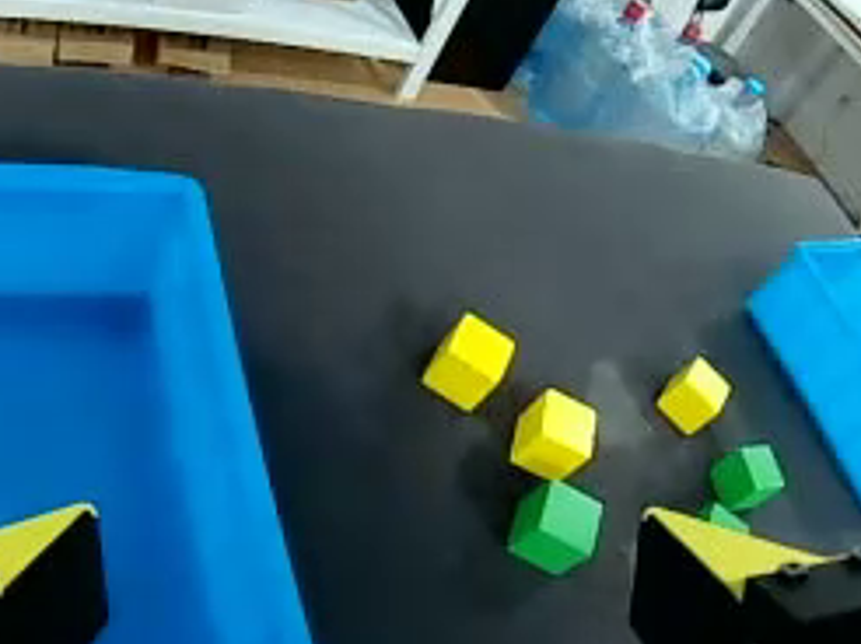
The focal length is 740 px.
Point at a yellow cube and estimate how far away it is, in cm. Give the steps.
Position in the image: (554, 435)
Edge pixels: (535, 475), (573, 400)
Size in pixels = √((573 − 535)² + (475 − 400)²) = 84 px
True size ≈ 4.1 cm
Distance = focal length × true size / size in pixels = 740 × 4.1 / 84 = 36.1 cm
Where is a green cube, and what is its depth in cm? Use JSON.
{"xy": [554, 530], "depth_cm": 30.1}
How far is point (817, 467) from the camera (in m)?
0.449
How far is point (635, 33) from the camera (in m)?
1.855
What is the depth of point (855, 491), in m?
0.439
